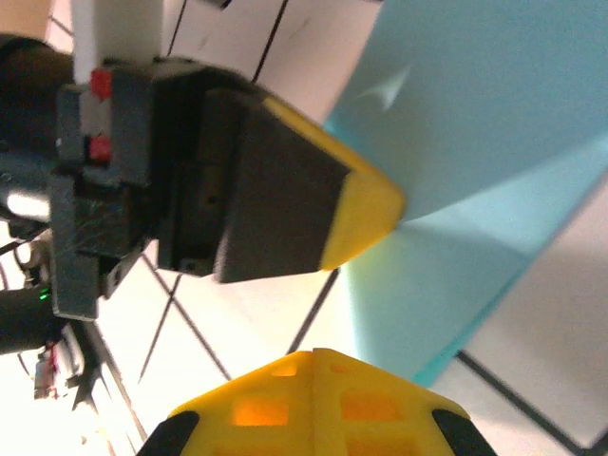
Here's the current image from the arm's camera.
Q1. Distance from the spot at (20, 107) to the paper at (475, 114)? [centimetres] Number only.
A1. 13.9

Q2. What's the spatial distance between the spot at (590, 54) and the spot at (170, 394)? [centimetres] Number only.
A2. 27.4

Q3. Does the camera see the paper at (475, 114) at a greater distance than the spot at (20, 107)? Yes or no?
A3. yes

